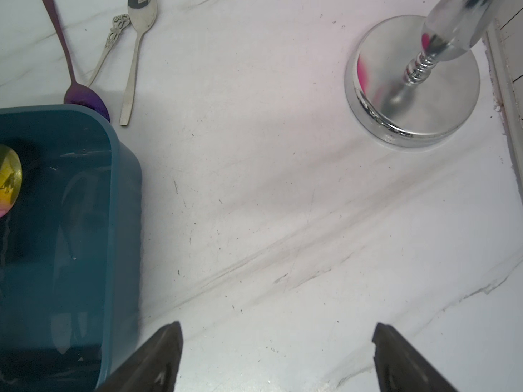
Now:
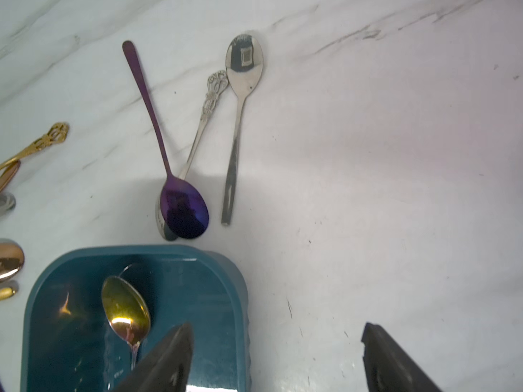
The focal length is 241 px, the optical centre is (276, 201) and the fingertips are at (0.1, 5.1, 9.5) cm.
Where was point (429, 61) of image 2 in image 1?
[279, 11]
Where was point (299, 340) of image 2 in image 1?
[183, 210]
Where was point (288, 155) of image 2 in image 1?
[177, 74]
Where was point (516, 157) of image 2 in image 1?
[335, 71]
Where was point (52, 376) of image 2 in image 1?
out of view
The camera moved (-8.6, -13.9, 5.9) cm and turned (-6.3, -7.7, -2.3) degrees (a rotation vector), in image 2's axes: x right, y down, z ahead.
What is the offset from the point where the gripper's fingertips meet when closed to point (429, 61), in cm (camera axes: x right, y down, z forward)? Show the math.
Match in image 1: (279, 11)
Lens distortion: small
Corrected for the turn = (279, 11) rotated by (6.3, 7.7, 2.3) degrees = (323, -38)
Shift in x = 323 − 429 = -106 px
Pixels from centre = 323 − 276 = 47 px
Depth = (focal length × move right − pixels from centre × move ahead) ÷ shift = (241 × (-8.6) − 47 × 5.9) ÷ (-106) = (-2072.6 − 277.3) ÷ (-106) = -2349.9 ÷ (-106) = 22.2 cm
Right of the camera ≈ 14.2 cm
Down from the camera ≈ -12.1 cm
Offset = (right, down, depth) − fingertips = (14.2, -12.1, 22.2) − (0.1, 5.1, 9.5) = (14.1, -17.2, 12.7) cm
Would closing now pinch that exact spot? no
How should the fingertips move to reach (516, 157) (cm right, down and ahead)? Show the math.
Match in image 1: (335, 71)
Lens distortion: small
Corrected for the turn = (335, 71) rotated by (6.3, 7.7, 2.3) degrees = (383, 31)
Shift in x = 383 − 516 = -133 px
Pixels from centre = 383 − 276 = 107 px
Depth = (focal length × move right − pixels from centre × move ahead) ÷ shift = (241 × (-8.6) − 107 × 5.9) ÷ (-133) = (-2072.6 − 631.3) ÷ (-133) = -2703.9 ÷ (-133) = 20.3 cm
Right of the camera ≈ 20.3 cm
Down from the camera ≈ -3.5 cm
Offset = (right, down, depth) − fingertips = (20.3, -3.5, 20.3) − (0.1, 5.1, 9.5) = (20.2, -8.6, 10.8) cm
Would closing now pinch that exact spot? no
